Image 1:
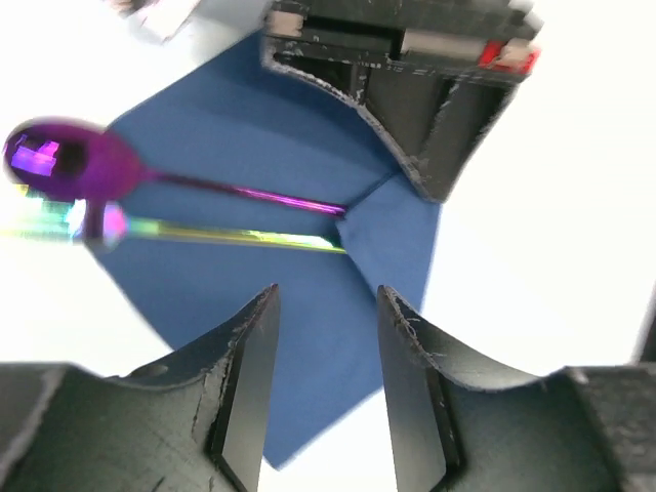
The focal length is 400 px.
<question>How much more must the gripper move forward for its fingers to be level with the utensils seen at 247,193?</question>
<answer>~0.073 m.</answer>
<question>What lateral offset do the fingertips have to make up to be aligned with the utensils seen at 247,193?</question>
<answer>0.042 m left.</answer>
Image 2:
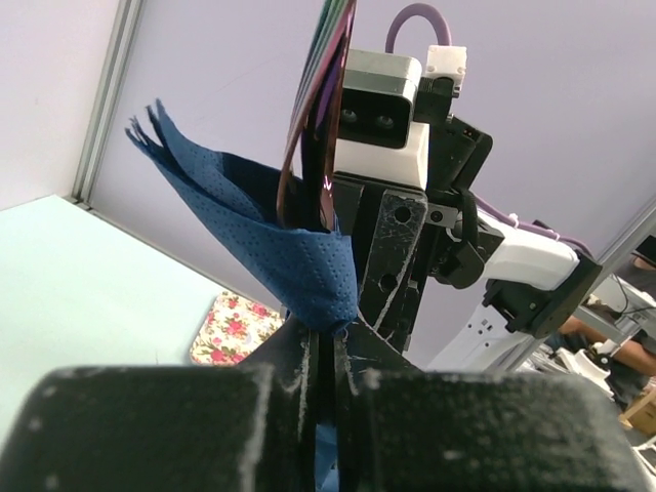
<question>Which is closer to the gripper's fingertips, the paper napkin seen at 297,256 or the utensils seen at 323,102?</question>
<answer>The paper napkin.</answer>
